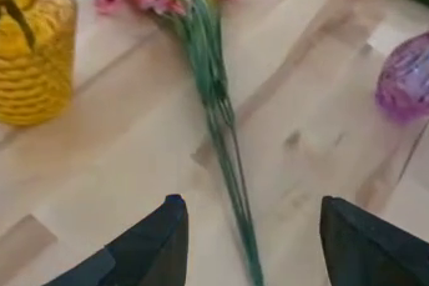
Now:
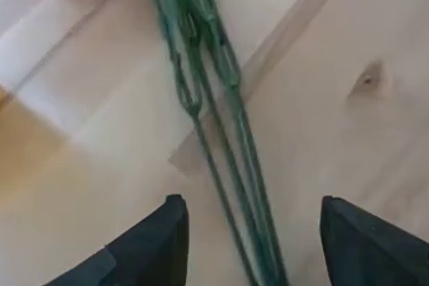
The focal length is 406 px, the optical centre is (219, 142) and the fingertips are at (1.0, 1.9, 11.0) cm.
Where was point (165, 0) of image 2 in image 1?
[196, 59]
